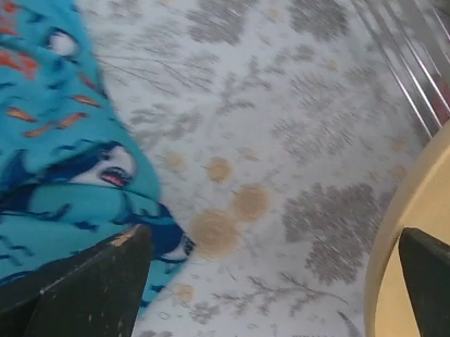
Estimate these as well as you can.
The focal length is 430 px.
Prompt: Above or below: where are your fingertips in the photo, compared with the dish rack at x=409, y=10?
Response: In the photo, the fingertips are below the dish rack at x=409, y=10.

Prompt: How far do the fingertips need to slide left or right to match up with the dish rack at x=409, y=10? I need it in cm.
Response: Relative to the jaws, the side-to-side position of the dish rack is 13.0 centimetres to the right.

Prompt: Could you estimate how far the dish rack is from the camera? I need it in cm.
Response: The distance between the lens and the dish rack is 42.3 centimetres.

